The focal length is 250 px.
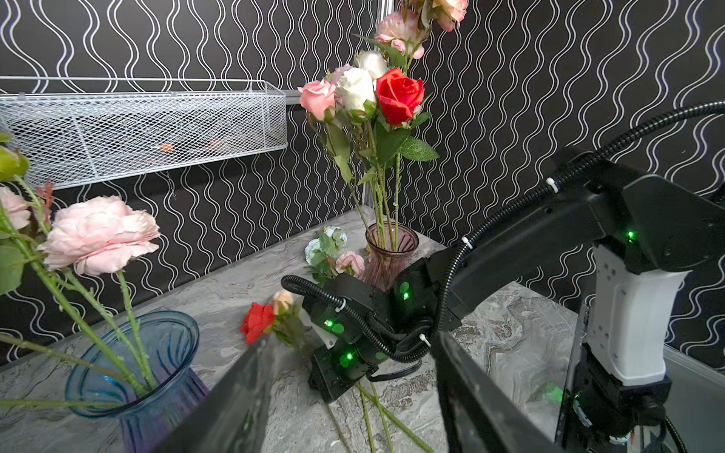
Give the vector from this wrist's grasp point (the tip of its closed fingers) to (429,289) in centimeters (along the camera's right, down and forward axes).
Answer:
(8.4, 3.1, 19.6)

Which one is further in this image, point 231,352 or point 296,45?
point 296,45

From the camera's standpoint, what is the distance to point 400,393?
44.1 centimetres

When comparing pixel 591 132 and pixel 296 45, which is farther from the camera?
pixel 296 45

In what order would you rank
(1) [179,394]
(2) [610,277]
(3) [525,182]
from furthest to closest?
(3) [525,182] > (2) [610,277] > (1) [179,394]

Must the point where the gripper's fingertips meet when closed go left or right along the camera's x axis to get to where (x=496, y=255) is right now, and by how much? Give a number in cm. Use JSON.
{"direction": "right", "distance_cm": 14.8}

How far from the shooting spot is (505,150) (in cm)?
66.1

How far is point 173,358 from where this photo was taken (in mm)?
283

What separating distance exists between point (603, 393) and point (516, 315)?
0.764 feet

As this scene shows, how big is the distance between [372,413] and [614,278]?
0.379m

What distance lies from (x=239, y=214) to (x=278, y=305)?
0.950 ft

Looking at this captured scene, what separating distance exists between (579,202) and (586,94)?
0.446 meters

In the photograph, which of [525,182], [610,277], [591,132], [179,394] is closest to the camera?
[179,394]

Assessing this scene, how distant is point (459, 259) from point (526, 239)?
2.65 inches

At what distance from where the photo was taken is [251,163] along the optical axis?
2.212ft

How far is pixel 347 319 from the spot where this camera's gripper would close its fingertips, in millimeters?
212

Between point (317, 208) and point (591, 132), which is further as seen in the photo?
point (317, 208)

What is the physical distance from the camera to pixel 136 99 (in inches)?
14.83

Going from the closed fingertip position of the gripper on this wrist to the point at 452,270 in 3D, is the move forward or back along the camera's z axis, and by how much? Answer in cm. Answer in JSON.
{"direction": "forward", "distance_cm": 18.7}

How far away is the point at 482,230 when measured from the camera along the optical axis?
29.2cm

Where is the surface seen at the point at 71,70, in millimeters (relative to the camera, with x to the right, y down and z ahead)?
(-457, -212, 403)

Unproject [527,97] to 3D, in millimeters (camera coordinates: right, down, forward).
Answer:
(402, -251, 594)

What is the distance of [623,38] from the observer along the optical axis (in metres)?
0.463

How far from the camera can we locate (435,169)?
32.70 inches

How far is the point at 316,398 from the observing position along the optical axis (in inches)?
16.75

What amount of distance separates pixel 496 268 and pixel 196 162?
0.487 meters

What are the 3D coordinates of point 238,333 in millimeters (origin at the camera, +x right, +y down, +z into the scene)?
(-240, 230, 515)
